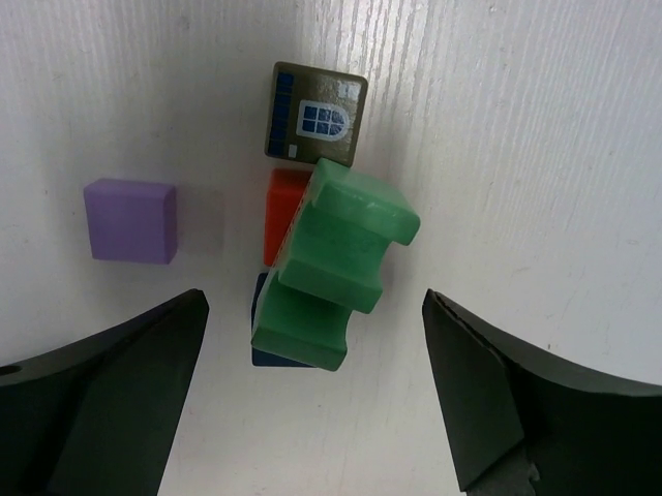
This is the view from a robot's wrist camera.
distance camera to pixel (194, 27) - 5.5 inches
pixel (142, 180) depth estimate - 6.3 inches
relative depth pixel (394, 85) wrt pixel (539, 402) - 3.3 inches
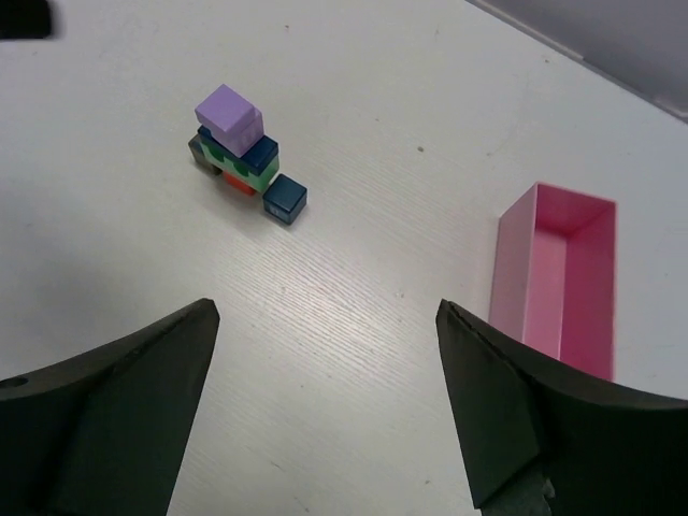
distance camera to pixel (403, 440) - 13.8 inches
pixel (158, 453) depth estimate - 4.2 inches
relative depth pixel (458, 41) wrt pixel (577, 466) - 16.7 inches
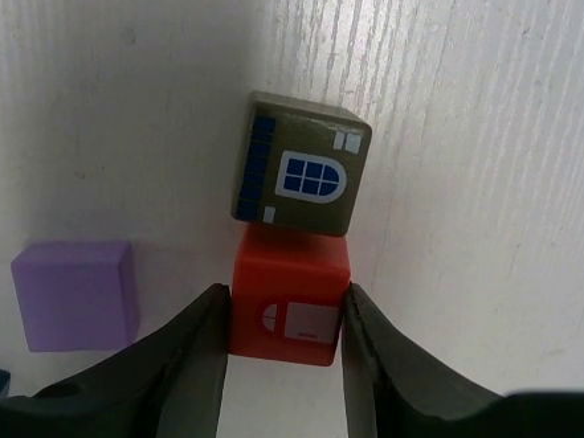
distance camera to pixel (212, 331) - 4.6 inches
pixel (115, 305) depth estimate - 5.9 inches
